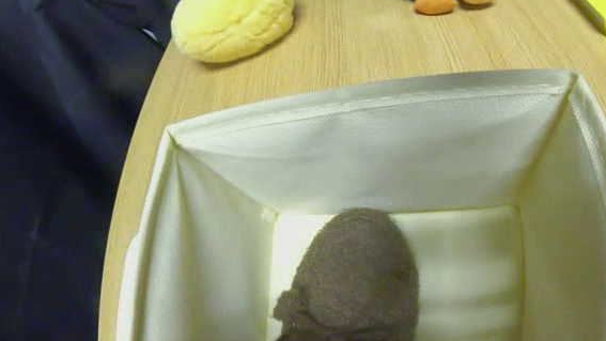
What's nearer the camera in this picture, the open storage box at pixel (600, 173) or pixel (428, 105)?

open storage box at pixel (600, 173)

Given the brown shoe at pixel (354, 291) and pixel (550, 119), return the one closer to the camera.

pixel (550, 119)

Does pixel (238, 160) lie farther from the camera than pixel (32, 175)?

no

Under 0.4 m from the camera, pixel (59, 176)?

no

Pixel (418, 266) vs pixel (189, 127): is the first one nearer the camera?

no

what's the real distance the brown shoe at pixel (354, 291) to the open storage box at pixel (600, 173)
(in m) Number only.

0.154

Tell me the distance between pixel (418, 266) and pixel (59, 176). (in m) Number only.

0.759

